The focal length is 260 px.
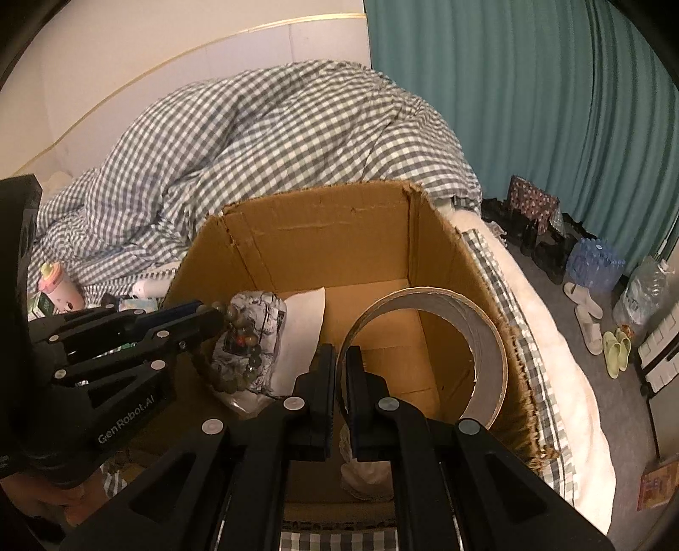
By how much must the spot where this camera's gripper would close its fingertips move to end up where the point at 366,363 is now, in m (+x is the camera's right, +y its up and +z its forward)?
(0.028, -0.050, 0.145)

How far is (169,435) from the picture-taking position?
0.13m

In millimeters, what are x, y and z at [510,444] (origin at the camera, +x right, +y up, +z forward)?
(83, -78, 90)

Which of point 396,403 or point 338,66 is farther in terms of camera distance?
point 338,66

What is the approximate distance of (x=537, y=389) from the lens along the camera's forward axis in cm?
19.9

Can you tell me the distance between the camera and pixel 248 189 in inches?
14.05

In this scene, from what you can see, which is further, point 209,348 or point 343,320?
point 343,320

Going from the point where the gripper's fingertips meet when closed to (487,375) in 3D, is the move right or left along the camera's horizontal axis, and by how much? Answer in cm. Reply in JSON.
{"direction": "right", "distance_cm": 7.6}

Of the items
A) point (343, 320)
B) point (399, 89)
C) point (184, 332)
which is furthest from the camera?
point (399, 89)

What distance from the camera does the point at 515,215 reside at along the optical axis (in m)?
1.24

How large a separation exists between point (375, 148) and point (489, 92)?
125.6 cm

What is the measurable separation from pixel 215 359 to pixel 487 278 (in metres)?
0.34

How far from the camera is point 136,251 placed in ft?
1.45

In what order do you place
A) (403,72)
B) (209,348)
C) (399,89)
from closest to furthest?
(209,348), (399,89), (403,72)

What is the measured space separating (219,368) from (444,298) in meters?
0.19

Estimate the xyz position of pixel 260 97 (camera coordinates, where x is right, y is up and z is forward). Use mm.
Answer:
(-135, 321, 352)

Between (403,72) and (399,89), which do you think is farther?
(403,72)

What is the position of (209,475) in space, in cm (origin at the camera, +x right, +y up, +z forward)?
(-2.9, -4.3, 4.2)

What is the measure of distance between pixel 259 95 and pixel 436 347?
1.522ft

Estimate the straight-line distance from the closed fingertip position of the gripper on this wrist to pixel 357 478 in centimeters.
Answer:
12.7

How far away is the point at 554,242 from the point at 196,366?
185.8cm

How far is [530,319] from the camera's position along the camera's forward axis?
0.875ft

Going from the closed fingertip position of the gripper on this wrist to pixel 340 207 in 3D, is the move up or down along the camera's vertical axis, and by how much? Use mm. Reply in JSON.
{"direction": "up", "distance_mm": 117}

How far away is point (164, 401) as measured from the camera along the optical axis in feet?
0.27

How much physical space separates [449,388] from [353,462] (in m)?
0.10

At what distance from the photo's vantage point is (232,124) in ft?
1.16

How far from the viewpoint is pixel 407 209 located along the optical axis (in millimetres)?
266
